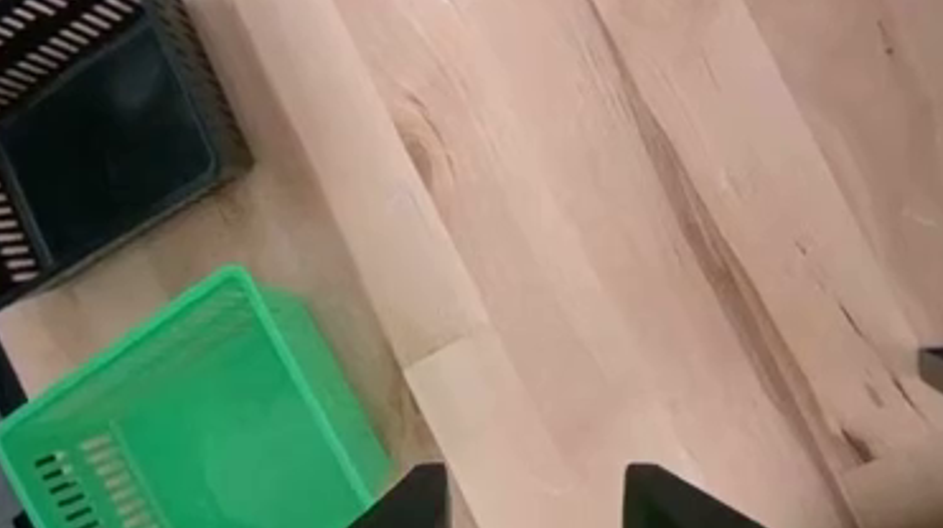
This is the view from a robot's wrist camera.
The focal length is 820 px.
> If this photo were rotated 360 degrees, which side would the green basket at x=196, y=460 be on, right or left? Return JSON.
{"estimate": "left"}
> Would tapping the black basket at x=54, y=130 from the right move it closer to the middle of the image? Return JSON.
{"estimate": "no"}
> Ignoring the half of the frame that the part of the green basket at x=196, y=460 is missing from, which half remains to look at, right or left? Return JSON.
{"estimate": "left"}
